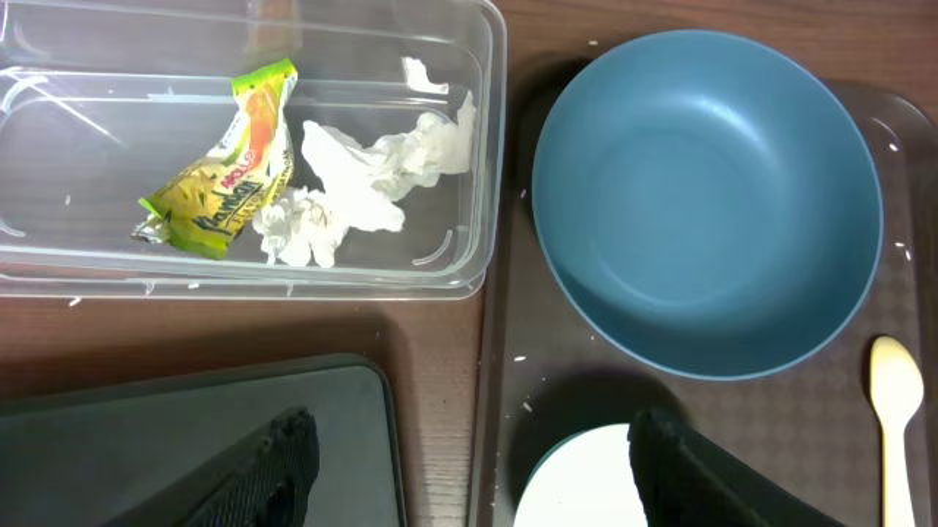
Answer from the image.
<question>Tell me the gap between the fingertips and the white tissue at (370, 176).</question>
<answer>7.6 inches</answer>
